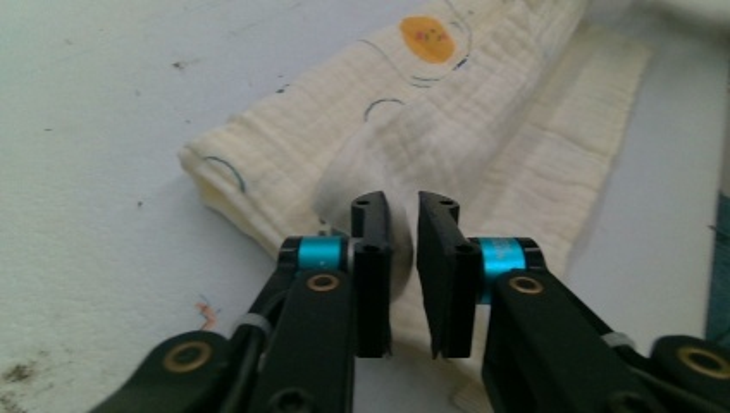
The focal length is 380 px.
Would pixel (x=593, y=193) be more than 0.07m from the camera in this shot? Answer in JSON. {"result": true}
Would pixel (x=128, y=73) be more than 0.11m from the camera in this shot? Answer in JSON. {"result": true}
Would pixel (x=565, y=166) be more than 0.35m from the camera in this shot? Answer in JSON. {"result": false}
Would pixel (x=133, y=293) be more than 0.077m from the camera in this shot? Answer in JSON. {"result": true}
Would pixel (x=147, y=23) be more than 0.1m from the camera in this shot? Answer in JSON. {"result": true}
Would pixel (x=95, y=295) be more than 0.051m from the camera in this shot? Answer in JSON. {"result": true}
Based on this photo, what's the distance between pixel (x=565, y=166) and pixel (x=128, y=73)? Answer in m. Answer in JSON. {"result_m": 0.22}
